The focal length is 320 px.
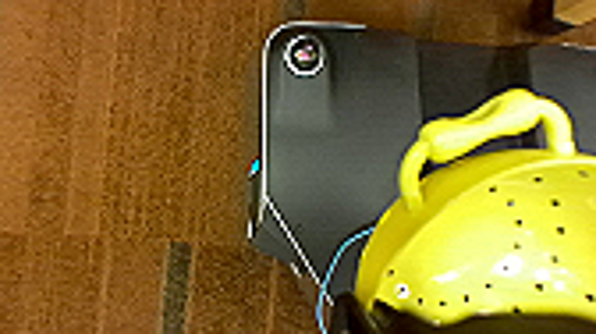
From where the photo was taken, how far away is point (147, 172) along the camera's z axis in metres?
0.687

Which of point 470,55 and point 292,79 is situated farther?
point 470,55

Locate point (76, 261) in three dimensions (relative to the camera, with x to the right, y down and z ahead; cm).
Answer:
(-46.2, 19.6, 67.1)

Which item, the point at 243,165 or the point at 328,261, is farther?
the point at 243,165

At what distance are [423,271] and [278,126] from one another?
1.033ft

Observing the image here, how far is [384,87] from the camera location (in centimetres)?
47.3

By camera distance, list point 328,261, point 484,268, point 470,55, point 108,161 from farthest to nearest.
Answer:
point 108,161
point 470,55
point 328,261
point 484,268

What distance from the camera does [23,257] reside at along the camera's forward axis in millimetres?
655

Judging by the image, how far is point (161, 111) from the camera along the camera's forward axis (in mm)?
691

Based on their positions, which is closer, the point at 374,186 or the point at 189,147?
the point at 374,186

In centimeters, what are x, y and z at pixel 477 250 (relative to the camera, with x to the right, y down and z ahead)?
(8.7, 4.0, 15.6)

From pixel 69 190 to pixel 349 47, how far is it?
62.4 cm

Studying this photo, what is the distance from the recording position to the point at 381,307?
12.5cm

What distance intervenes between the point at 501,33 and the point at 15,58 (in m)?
1.115

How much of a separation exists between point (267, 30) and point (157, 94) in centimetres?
27.9

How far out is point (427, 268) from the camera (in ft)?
0.526

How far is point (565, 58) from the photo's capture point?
525 mm

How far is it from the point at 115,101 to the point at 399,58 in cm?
57.1

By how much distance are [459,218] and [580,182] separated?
5.2 centimetres

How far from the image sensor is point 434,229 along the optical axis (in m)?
0.156

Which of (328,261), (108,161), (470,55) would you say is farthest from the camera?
(108,161)

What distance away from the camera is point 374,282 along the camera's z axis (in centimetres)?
13.5

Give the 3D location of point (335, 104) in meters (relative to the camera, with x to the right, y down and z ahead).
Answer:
(0.053, -0.089, 0.458)
